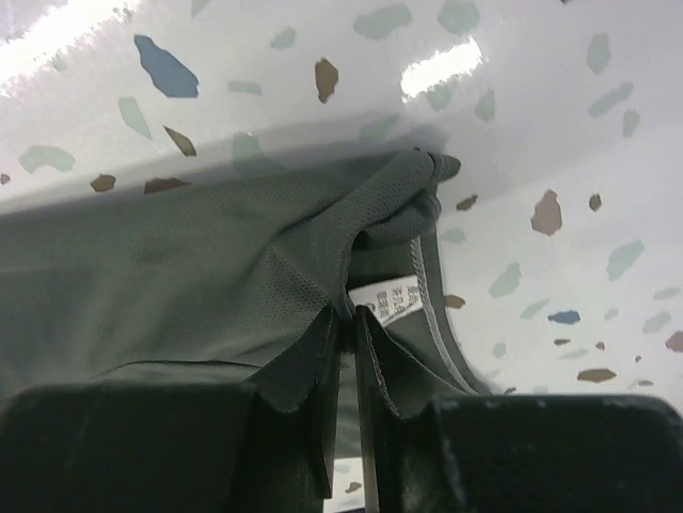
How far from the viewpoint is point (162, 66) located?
0.129 m

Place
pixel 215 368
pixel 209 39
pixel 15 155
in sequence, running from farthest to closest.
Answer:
pixel 215 368 > pixel 15 155 > pixel 209 39

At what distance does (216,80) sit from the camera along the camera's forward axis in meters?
0.131

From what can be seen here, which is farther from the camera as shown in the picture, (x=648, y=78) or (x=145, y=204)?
(x=145, y=204)

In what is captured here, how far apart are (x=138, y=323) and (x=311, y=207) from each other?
10.1 cm

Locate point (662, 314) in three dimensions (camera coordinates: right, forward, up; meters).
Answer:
(0.150, 0.199, -0.025)

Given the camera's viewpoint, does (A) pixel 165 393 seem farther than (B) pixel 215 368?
No

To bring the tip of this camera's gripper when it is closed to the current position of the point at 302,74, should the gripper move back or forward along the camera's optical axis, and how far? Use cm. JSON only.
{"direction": "back", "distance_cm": 1.9}

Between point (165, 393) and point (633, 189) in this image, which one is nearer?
point (165, 393)

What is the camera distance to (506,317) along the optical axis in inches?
7.84

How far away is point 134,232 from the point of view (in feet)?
0.526

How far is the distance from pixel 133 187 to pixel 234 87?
2.19 inches

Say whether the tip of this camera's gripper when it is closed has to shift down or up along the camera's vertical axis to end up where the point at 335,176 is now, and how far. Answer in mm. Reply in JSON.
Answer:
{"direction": "up", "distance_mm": 48}

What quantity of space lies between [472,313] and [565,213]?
6.1cm

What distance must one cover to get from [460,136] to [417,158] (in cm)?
1.7

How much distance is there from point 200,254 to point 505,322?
0.466 feet

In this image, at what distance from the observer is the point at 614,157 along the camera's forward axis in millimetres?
148

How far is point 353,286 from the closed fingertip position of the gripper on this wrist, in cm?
3.3

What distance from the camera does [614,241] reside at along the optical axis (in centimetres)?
17.1

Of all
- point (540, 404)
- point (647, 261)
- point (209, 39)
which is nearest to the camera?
point (540, 404)

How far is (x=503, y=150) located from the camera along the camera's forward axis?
0.146m

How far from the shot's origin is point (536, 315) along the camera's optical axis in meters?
0.198

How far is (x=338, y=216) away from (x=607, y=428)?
0.123m

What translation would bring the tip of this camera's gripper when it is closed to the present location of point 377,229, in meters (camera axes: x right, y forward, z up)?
(0.011, 0.002, 0.030)

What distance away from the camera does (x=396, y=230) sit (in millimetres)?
152

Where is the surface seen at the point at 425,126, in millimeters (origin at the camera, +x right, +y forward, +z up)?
(25, 141, 46)

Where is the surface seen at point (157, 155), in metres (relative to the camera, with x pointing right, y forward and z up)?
(-0.068, 0.147, 0.038)
